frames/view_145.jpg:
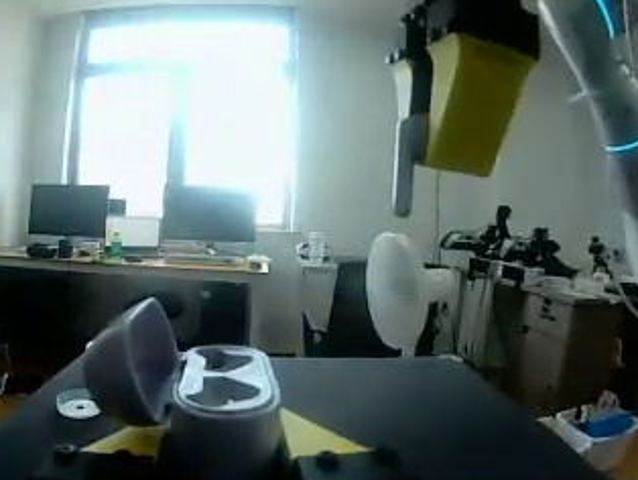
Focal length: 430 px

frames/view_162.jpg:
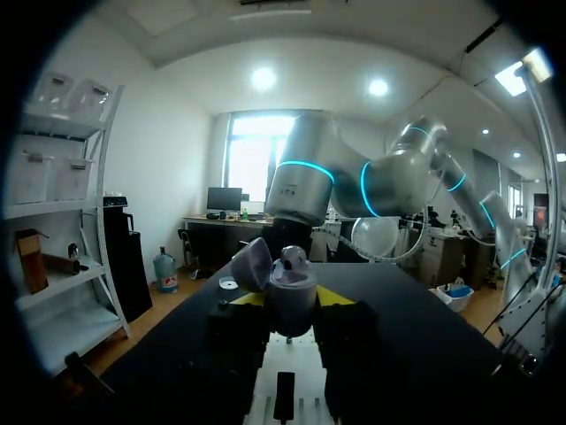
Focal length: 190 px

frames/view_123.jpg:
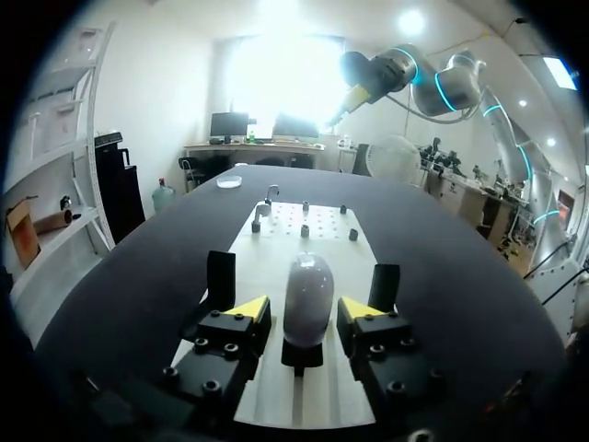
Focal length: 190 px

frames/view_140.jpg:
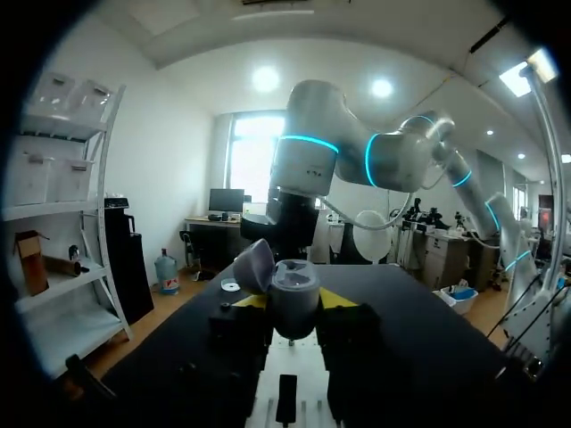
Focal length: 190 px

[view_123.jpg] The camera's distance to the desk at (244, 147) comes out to 7 ft.
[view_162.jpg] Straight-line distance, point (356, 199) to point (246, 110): 10 ft.
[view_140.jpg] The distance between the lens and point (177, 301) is 5 ft.
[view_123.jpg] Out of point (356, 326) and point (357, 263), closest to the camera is point (356, 326).
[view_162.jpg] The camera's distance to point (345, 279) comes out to 2 ft.
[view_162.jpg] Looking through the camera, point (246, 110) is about 9 ft away.
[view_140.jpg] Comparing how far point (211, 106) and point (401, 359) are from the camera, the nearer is point (401, 359).
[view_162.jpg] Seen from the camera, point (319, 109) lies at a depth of 9 ft.
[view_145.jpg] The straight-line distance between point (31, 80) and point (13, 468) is 10 ft.
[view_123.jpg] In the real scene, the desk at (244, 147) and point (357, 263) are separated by 7 ft, point to point.
